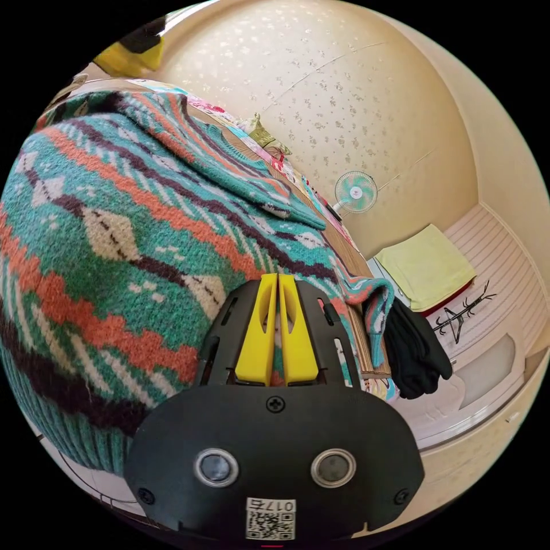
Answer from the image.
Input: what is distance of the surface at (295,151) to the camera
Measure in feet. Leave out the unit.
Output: 4.9
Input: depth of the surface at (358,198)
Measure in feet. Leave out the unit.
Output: 4.8
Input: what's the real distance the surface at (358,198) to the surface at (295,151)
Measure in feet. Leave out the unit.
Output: 3.0
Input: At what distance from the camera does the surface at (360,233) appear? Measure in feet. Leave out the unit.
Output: 7.3
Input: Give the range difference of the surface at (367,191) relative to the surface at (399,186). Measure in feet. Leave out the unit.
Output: -0.7
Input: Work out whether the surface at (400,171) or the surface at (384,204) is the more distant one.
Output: surface at (384,204)
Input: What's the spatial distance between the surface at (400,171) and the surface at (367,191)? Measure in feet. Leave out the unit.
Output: 2.9
